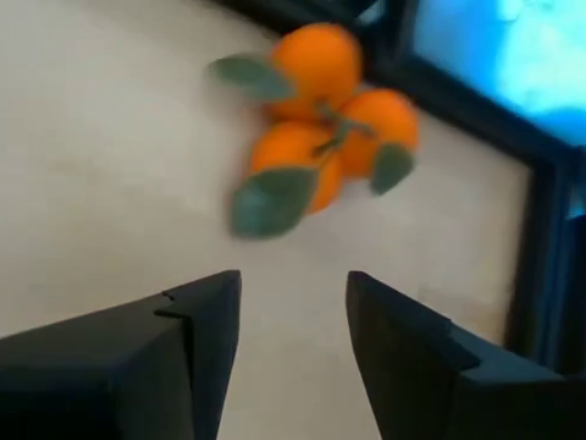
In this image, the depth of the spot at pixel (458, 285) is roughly 0.24 m.
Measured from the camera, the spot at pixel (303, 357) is 0.20 m away.
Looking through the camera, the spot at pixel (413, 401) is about 0.08 m away.
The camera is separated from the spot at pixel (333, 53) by 0.17 m.
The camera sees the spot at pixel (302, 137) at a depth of 0.18 m.
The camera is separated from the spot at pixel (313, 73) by 0.17 m.
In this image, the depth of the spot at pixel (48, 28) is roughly 0.15 m.
